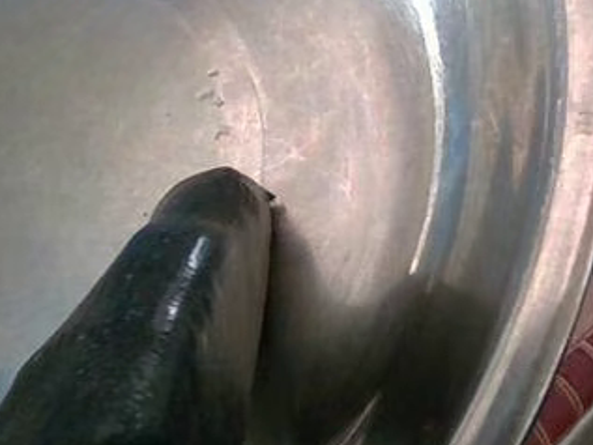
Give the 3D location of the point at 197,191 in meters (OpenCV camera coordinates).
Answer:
(-0.012, -0.004, 0.091)

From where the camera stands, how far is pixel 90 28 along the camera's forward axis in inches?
5.28

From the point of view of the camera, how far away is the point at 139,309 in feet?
0.224

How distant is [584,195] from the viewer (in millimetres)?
66

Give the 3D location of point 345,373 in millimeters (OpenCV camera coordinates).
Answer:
(7, 20, 102)

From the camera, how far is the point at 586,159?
0.222 ft

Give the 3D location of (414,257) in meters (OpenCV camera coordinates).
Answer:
(0.016, 0.005, 0.101)

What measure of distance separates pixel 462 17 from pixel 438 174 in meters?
0.022

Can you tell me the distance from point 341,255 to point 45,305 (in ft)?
0.158

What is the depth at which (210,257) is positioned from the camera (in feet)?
0.245

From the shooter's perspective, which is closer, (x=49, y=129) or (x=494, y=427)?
(x=494, y=427)

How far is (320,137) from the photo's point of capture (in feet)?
0.379

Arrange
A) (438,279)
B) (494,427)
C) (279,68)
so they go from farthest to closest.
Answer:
1. (279,68)
2. (438,279)
3. (494,427)

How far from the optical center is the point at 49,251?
0.125 meters

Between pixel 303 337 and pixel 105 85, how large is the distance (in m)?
0.058

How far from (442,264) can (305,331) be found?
0.075ft

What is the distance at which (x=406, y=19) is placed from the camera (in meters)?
0.108

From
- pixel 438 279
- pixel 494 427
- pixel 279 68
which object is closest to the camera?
pixel 494 427

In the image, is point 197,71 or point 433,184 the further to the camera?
point 197,71

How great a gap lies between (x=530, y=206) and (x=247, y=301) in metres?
0.033

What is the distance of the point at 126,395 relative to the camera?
6.2 cm
